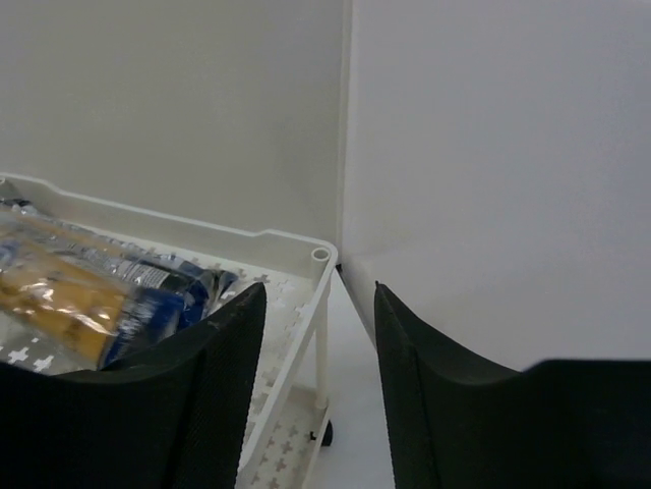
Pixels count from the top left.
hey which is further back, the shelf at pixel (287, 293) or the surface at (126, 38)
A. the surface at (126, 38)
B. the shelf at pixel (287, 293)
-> A
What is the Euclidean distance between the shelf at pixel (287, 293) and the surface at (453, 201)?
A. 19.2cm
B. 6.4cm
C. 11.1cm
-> A
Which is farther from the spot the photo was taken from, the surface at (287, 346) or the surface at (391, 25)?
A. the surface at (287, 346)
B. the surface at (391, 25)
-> B
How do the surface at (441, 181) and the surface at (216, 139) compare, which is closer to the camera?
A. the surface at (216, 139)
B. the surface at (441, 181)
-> B
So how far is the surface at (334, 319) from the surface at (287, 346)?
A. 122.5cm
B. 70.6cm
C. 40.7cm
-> C
